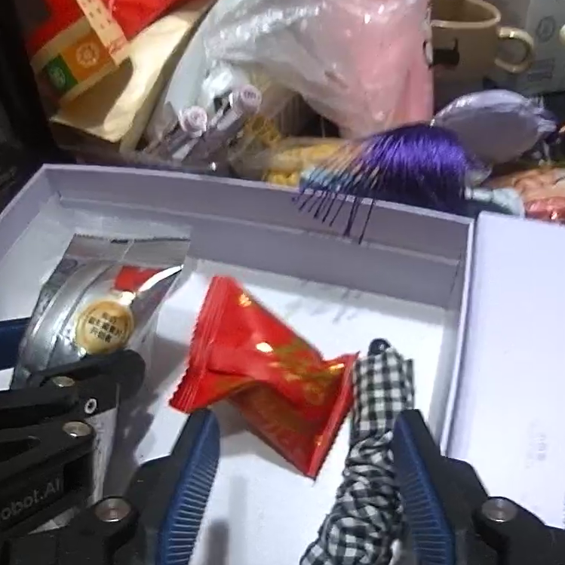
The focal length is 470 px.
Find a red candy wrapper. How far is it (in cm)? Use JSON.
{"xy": [246, 359], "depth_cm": 16.5}
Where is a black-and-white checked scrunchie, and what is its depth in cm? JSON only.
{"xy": [354, 542], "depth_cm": 13.1}
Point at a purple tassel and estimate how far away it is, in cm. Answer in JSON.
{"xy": [418, 164], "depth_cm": 17.6}
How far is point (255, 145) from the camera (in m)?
0.21
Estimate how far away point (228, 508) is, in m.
0.16
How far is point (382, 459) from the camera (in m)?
0.15
